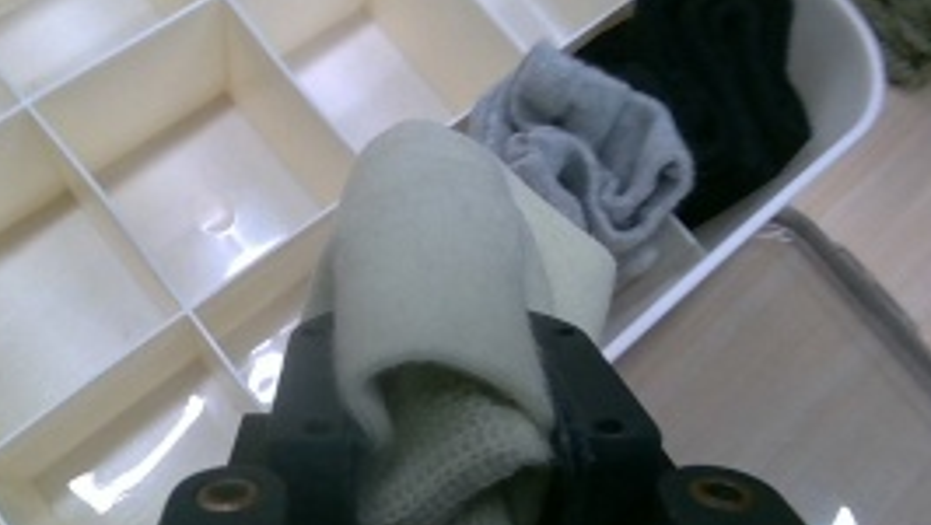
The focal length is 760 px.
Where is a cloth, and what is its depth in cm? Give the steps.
Pixel: (579, 134)
Edge pixels: (515, 72), (666, 213)
Size in pixels = √((666 - 515)² + (213 - 72)²) = 207 px
Actual size ≈ 4.8 cm
Depth = focal length × actual size / size in pixels = 760 × 4.8 / 207 = 17.6 cm
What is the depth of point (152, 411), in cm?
21.1
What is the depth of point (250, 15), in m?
0.21
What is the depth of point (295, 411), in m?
0.08
